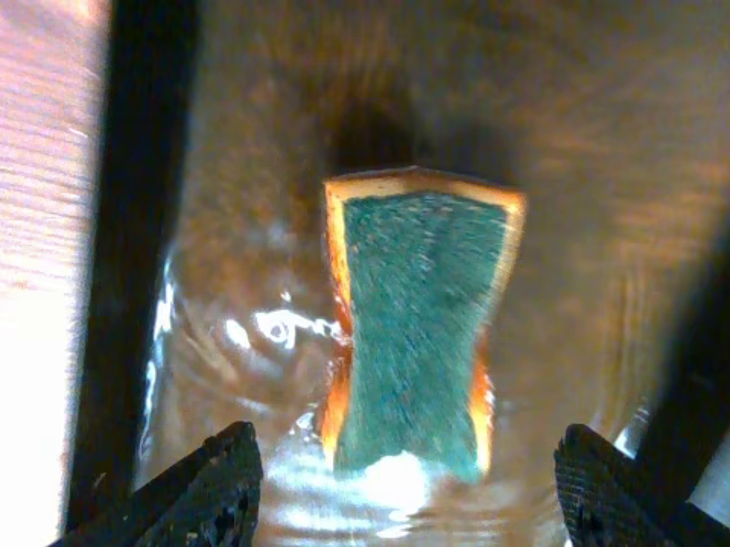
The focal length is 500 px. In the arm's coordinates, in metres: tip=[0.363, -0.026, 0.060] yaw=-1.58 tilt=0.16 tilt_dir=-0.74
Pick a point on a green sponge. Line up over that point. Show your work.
Green sponge: at (423, 227)
Going straight down, the gripper lands at: (388, 343)
Offset right in the picture ≈ 0.010 m
Offset up in the picture ≈ 0.032 m
Picture right, in the arm's axes = (cos(yaw), sin(yaw)) = (cos(-1.58), sin(-1.58)) = (-0.009, -1.000)
Picture up, in the arm's axes = (-sin(yaw), cos(yaw)) = (1.000, -0.009)
Move = offset right × picture right + offset up × picture up = 0.010 × (-0.009, -1.000) + 0.032 × (1.000, -0.009) = (0.032, -0.010) m
Goal = tip + move = (0.363, -0.026) + (0.032, -0.010) = (0.395, -0.036) m
Distance to move = √(0.032² + (-0.010)²) = 0.034 m
Already lined up (within 0.02 m)? 0.034 ≥ 0.02, so no
